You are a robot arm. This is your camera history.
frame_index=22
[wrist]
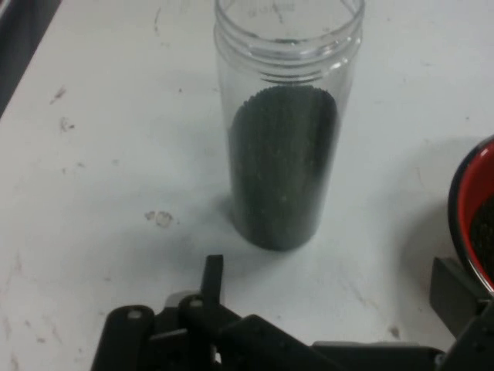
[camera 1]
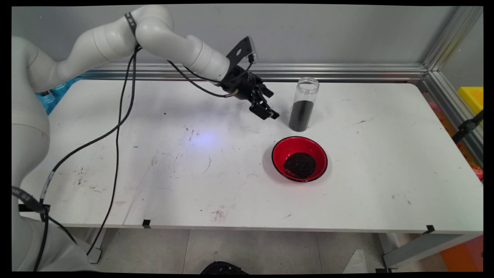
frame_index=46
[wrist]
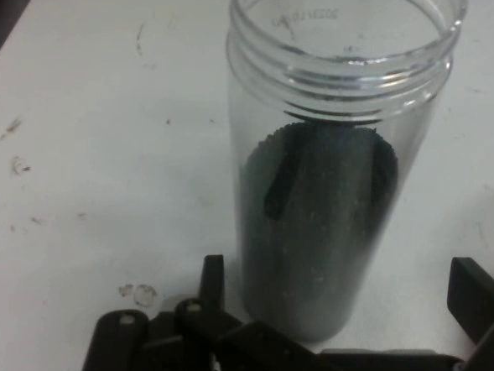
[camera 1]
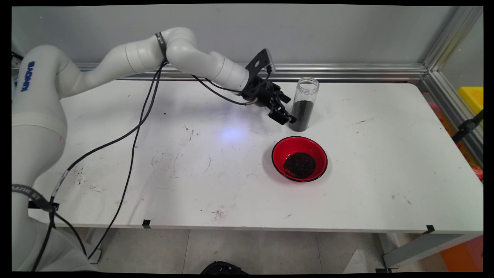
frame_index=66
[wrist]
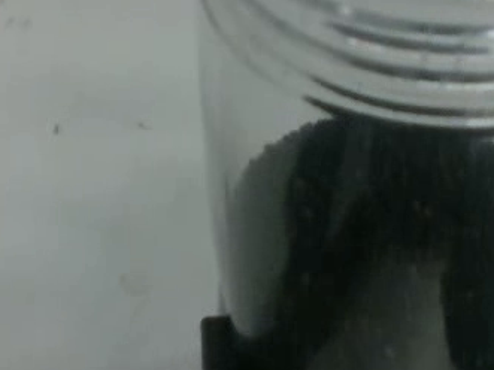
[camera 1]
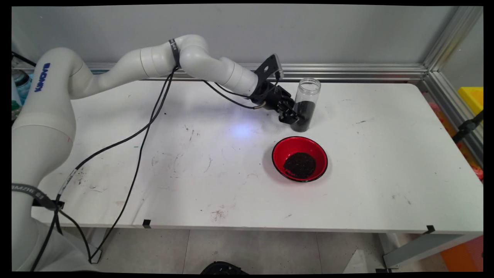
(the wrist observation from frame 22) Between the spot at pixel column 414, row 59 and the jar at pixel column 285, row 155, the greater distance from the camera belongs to the spot at pixel column 414, row 59.
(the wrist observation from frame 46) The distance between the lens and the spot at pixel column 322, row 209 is 17 cm.
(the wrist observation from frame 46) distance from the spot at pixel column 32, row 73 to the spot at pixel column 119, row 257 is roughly 18 cm
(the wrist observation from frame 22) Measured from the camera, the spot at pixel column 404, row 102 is 39 cm away.
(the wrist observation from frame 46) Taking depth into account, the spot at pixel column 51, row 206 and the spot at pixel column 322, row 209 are 20 cm apart.
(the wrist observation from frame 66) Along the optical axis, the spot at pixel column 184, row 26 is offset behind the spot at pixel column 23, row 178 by 5 cm.
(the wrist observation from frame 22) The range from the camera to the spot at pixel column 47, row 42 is 45 cm.
